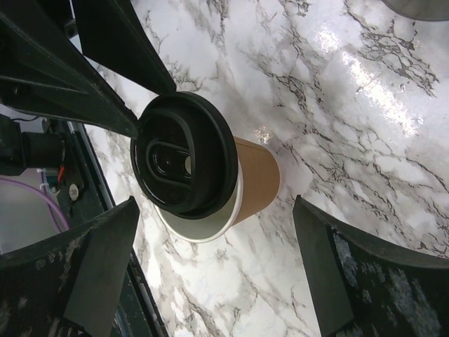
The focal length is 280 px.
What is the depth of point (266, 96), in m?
0.265
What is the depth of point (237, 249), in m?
0.288
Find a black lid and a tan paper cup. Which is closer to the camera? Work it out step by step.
Black lid: at (183, 133), depth ≈ 17.2 cm
Tan paper cup: at (257, 184), depth ≈ 20.2 cm
Depths: 17.2 < 20.2
Closer: black lid
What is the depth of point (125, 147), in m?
0.400
